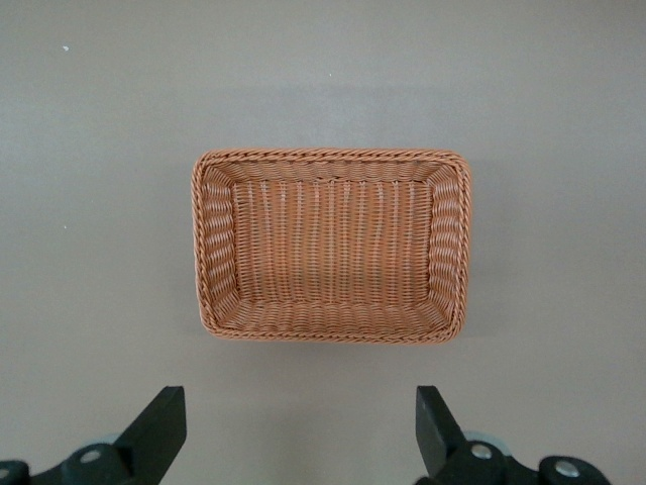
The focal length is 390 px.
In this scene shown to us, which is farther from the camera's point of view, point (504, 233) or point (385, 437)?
point (385, 437)

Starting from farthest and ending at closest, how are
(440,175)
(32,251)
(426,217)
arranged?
(32,251), (426,217), (440,175)

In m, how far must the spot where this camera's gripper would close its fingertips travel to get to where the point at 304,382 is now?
0.45

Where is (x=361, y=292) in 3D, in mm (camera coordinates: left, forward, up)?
(-51, 560, -65)

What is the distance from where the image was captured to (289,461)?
1.996ft

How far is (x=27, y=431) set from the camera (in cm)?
62.3

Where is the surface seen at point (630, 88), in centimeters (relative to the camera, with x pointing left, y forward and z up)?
(-39.3, 50.1, 20.4)

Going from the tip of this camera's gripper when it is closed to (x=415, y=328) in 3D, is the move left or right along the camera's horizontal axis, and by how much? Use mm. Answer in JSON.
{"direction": "right", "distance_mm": 129}

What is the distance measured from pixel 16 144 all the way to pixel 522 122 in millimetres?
700

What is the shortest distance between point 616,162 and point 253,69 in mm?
499

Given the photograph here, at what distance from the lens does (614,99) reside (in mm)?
504

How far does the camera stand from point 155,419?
0.12 metres

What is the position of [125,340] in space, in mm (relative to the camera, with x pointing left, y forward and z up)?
(304, 590, -141)

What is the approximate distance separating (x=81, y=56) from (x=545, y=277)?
70.8 centimetres

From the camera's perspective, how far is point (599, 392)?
568 millimetres

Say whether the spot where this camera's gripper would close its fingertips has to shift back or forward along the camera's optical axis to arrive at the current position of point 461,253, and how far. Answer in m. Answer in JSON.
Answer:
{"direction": "forward", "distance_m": 0.322}

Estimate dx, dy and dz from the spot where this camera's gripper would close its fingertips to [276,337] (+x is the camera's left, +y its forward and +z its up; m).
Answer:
(0.057, 0.359, -0.059)

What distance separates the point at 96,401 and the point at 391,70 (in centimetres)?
65.9

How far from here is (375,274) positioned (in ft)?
1.82

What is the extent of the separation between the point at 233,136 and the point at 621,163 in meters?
0.52

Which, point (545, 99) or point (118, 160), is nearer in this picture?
point (545, 99)

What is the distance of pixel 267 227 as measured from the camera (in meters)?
0.55

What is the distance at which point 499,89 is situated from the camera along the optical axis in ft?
1.67

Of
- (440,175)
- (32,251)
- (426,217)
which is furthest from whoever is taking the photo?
(32,251)

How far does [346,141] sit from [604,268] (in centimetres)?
39.8

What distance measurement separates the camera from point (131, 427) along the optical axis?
0.12 metres
